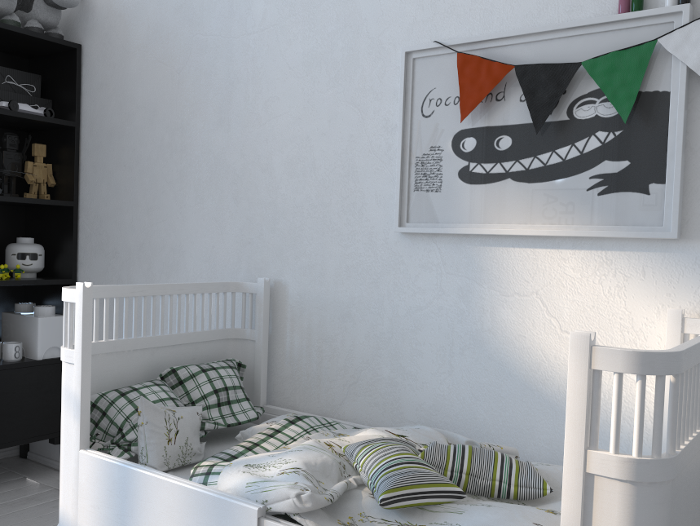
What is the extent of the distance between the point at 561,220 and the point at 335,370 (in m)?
0.78

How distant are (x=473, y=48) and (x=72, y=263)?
5.81ft

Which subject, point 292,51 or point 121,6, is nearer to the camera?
point 292,51

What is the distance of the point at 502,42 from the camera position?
1.78 metres

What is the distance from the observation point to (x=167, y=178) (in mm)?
2509

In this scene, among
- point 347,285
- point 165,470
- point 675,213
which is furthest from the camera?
point 347,285

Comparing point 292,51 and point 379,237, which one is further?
point 292,51

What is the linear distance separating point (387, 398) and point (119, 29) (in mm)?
1696

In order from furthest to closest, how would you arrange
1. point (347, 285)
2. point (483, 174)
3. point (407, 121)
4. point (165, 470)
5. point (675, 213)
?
point (347, 285)
point (407, 121)
point (483, 174)
point (165, 470)
point (675, 213)

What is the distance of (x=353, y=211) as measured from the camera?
2061 millimetres

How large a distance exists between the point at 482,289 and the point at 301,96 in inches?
32.1

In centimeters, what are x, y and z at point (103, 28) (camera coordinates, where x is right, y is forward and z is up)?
(-93, 271, 88)

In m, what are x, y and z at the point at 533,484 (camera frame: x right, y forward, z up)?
(0.35, 1.39, -0.42)

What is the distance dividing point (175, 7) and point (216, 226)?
0.78 meters

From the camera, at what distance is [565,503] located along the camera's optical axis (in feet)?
3.36

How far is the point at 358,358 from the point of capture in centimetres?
205

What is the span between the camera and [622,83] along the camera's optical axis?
160cm

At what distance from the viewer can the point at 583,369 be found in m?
1.01

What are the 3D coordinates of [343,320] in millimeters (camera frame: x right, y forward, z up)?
(-19, 2079, -165)

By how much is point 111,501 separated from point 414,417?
2.61 feet

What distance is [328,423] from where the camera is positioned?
6.09 ft

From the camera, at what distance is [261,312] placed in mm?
2192

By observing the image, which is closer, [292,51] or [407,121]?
[407,121]
